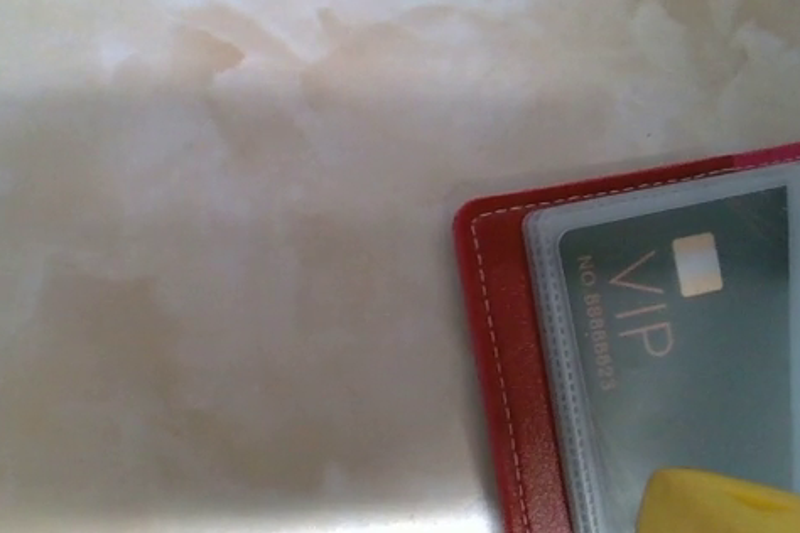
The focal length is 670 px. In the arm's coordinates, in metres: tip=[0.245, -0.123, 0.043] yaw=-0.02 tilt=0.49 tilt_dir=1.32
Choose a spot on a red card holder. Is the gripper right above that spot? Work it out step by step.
Red card holder: pixel (490, 242)
Spot straight below the gripper: (288, 437)
Error right in the picture ≈ 0.038 m
Error up in the picture ≈ 0.038 m
Picture right, in the arm's axes = (cos(yaw), sin(yaw)) = (cos(-0.02), sin(-0.02)) = (1.000, -0.020)
Picture up, in the arm's axes = (-sin(yaw), cos(yaw)) = (0.020, 1.000)
Move = error right × picture right + error up × picture up = 0.038 × (1.000, -0.020) + 0.038 × (0.020, 1.000) = (0.039, 0.037) m
New position = tip + move = (0.245, -0.123) + (0.039, 0.037) = (0.284, -0.086) m
Length of the move = √(0.039² + 0.037²) = 0.054 m
Lined up (within 0.02 m)? 0.054 ≥ 0.02, so no
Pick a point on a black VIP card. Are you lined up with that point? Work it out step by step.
Black VIP card: pixel (677, 290)
Spot straight below the gripper: (288, 437)
Error right in the picture ≈ 0.071 m
Error up in the picture ≈ 0.028 m
Picture right, in the arm's axes = (cos(yaw), sin(yaw)) = (cos(-0.02), sin(-0.02)) = (1.000, -0.020)
Picture up, in the arm's axes = (-sin(yaw), cos(yaw)) = (0.020, 1.000)
Move = error right × picture right + error up × picture up = 0.071 × (1.000, -0.020) + 0.028 × (0.020, 1.000) = (0.072, 0.027) m
New position = tip + move = (0.245, -0.123) + (0.072, 0.027) = (0.317, -0.096) m
Length of the move = √(0.072² + 0.027²) = 0.077 m
Lined up (within 0.02 m)? 0.077 ≥ 0.02, so no
